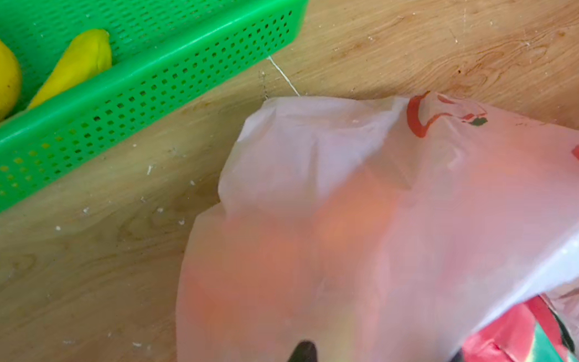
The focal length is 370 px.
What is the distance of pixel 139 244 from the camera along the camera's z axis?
29.2 centimetres

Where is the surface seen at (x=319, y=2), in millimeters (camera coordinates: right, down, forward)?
(31, -166, 360)

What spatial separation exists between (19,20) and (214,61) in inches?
7.21

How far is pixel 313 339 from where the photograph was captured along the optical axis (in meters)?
0.15

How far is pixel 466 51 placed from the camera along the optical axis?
335mm

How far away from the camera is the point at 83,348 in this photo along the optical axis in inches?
10.74

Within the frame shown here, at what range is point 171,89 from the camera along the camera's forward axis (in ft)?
0.92

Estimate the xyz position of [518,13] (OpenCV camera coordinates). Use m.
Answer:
(0.248, -0.170, 0.350)

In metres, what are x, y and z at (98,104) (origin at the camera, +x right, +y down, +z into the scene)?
(-0.098, -0.039, 0.224)

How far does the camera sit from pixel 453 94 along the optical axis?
319mm

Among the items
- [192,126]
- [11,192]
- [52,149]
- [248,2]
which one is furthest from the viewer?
[192,126]

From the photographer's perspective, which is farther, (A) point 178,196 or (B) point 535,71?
(B) point 535,71

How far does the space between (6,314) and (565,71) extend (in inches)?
19.10

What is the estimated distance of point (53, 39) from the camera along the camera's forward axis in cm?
34.5

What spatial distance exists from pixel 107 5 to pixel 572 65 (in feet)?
1.47

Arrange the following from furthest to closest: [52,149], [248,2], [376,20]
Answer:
[376,20]
[52,149]
[248,2]

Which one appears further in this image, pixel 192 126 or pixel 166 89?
pixel 192 126

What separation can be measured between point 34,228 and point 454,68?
352 mm

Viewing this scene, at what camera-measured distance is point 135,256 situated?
28.9 cm

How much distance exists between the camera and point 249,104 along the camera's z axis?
0.32m

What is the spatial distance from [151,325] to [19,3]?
277mm

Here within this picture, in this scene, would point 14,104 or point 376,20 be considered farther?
point 376,20

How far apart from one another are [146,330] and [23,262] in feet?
0.30
